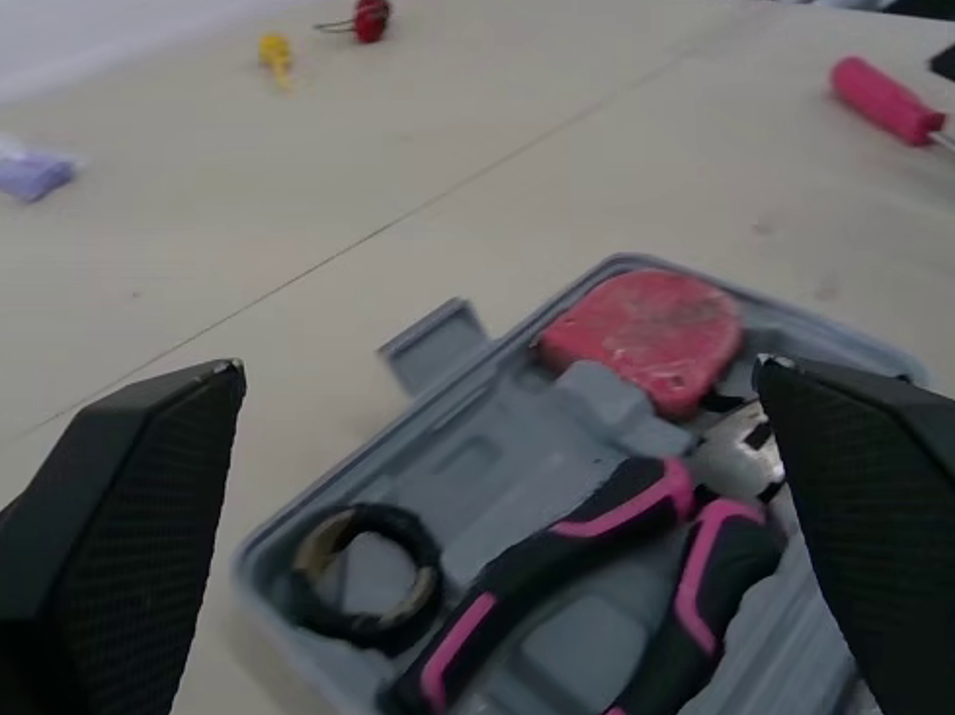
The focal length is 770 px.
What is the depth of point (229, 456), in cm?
9.6
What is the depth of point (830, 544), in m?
0.08
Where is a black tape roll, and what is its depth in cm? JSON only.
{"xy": [391, 631], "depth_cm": 19.2}
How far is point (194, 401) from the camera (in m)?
0.08
